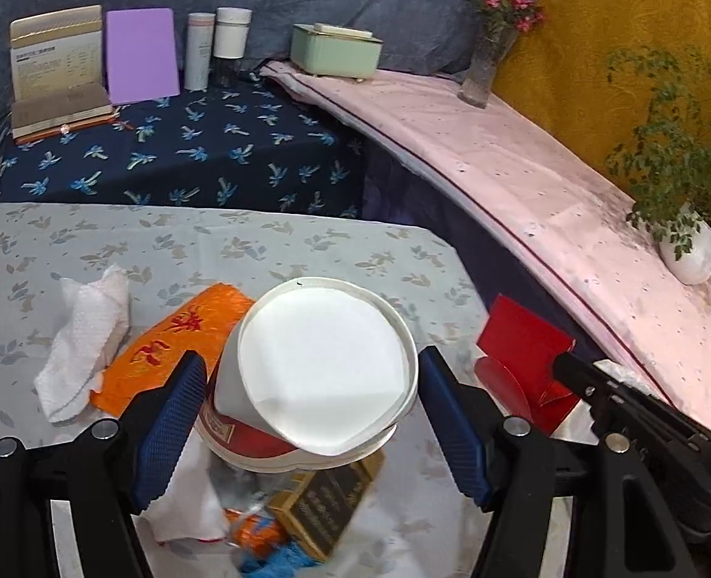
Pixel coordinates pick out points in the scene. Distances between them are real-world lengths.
Point [61, 68] and point [172, 167] sit about 406 mm from each other.
The depth of point [372, 257] is 414 mm.
In the comparison between point [352, 372] and point [172, 167], the closer to the camera is point [352, 372].
The range from the camera to point [105, 275] is 247 mm.
In the comparison between point [204, 11] and point [291, 318], the closer to the camera is point [291, 318].
Seen from the camera, point [61, 68] lies at a depth of 485 mm.
From point [105, 275] to point [291, 318] it is 230 mm.
